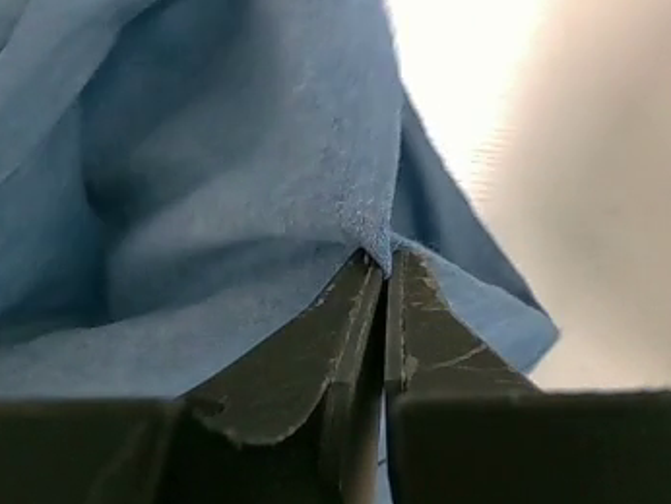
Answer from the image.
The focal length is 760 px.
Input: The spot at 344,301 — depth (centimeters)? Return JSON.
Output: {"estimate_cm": 11.3}
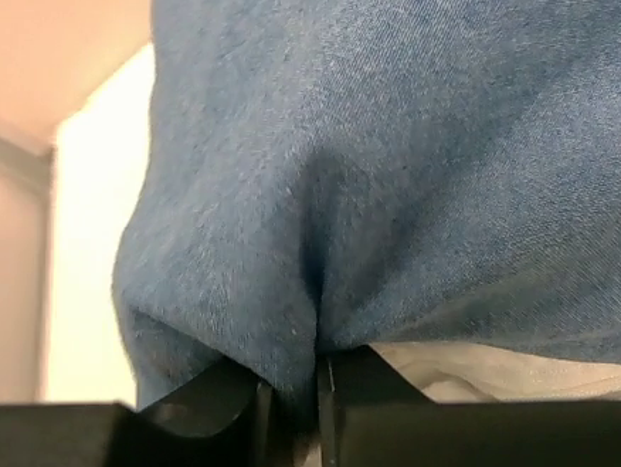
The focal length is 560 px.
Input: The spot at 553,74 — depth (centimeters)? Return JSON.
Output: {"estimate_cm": 9.9}
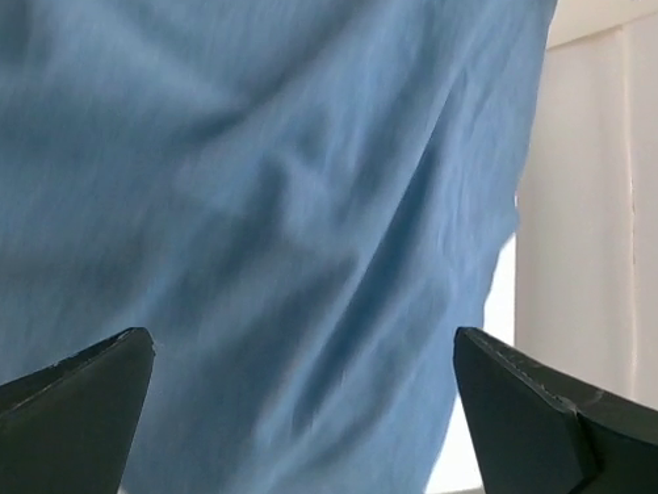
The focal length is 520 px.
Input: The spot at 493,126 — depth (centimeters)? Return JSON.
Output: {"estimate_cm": 29.4}
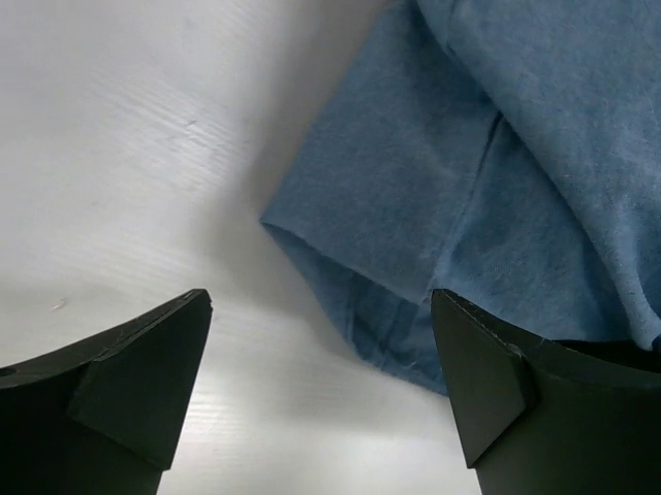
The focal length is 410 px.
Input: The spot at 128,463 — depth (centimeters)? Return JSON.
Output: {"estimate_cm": 9.2}
